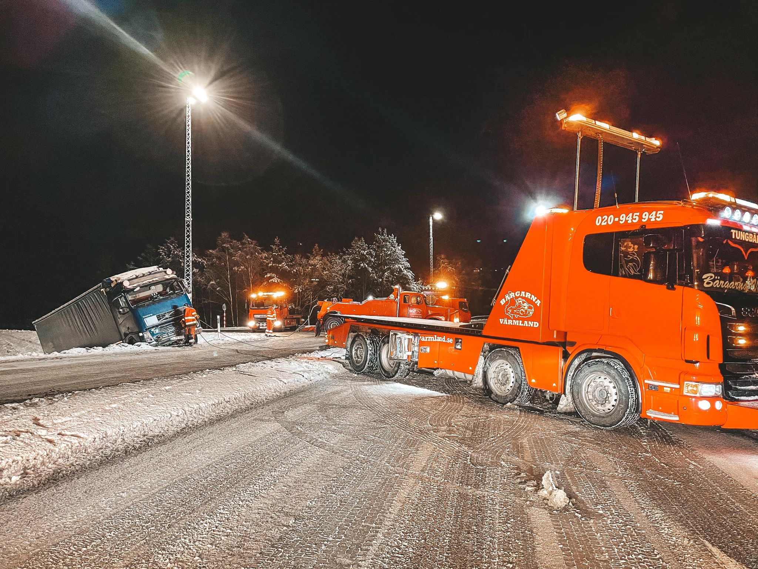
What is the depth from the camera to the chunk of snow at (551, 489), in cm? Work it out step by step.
Opposite edges: (543, 474), (564, 506)
True size parallel to the image plane ≈ 35.3 cm
Apparent size = √((564 − 543)² + (506 − 474)²) = 38 px
Focal length ≈ 450 px
Distance from the camera = focal length × true size ÷ apparent size = 450 × 35.3 ÷ 38 = 418.0 cm
